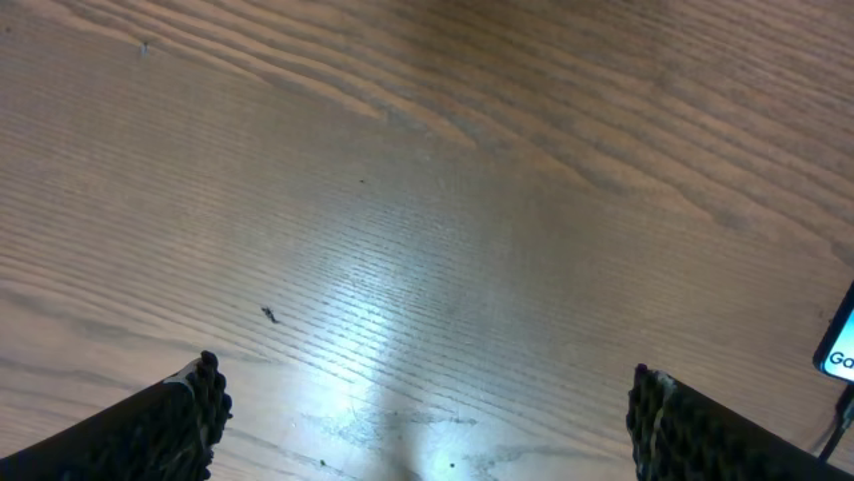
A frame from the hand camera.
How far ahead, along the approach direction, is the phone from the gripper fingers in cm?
~15.6 centimetres
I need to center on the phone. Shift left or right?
right
